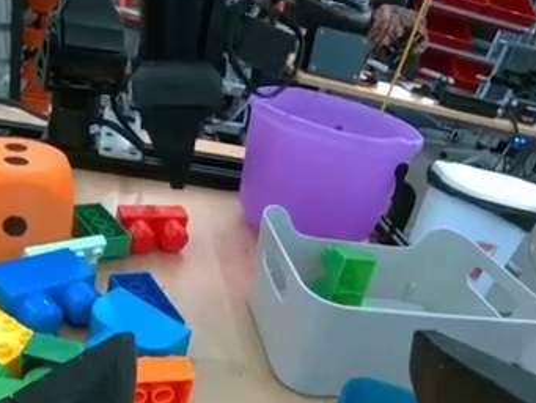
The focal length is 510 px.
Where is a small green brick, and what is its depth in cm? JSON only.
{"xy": [47, 350], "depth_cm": 28.7}
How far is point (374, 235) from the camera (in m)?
0.58
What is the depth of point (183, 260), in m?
0.47
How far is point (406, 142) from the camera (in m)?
0.46
